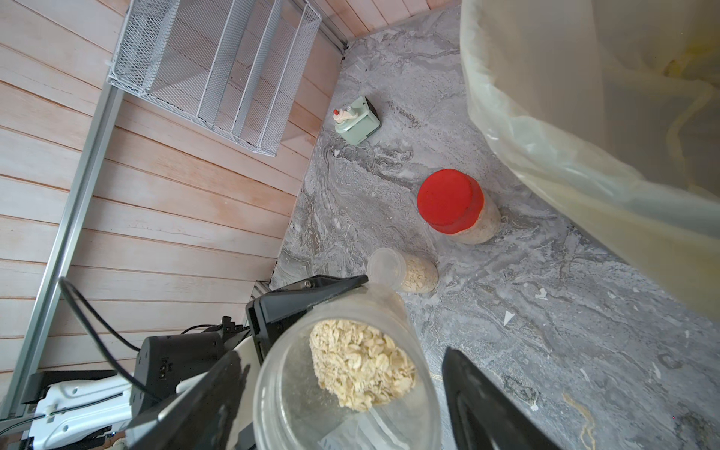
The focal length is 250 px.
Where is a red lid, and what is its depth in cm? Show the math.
Position in the image: (451, 199)
Endpoints: (420, 187), (478, 216)
Size in the image = √((478 - 420)² + (216 - 187)²) = 65 px
Actual size ≈ 7.2 cm
Depth = focal length × actual size / size in the image = 250 × 7.2 / 65 = 27.7 cm
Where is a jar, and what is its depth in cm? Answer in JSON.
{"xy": [398, 269], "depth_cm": 32.8}
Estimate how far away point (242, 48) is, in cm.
56.6
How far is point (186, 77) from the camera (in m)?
0.53
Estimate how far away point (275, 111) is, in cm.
56.7
